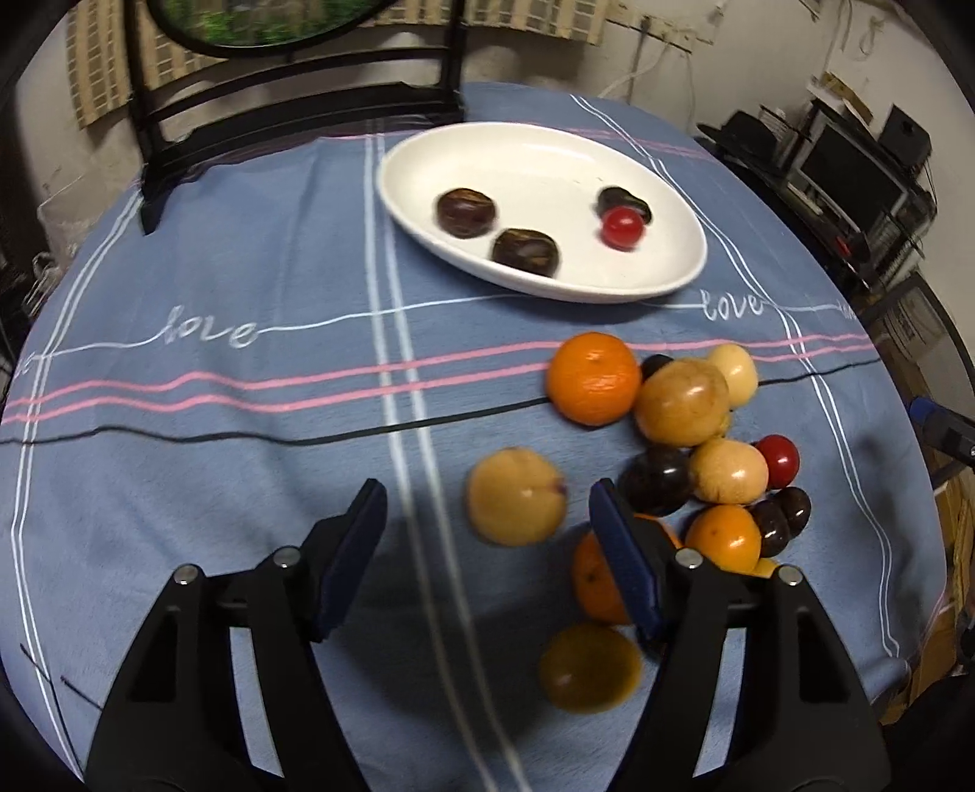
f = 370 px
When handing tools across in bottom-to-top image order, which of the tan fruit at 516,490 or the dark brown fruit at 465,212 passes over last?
The dark brown fruit.
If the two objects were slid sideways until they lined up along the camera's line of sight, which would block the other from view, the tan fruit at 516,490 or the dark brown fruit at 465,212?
The tan fruit.
